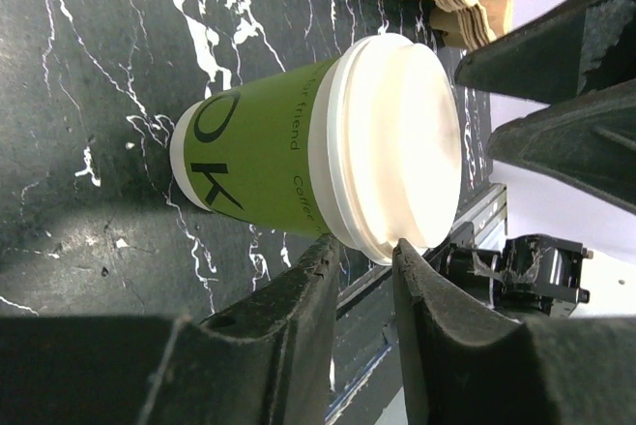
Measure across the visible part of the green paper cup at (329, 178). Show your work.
Actual span ≈ 6.7 cm
Opposite edges: (290, 71), (355, 248)
Span in pixels = sqrt((355 - 290)^2 + (248 - 71)^2) = 189 px
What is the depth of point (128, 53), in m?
0.180
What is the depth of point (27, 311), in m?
0.152
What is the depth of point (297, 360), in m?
0.068
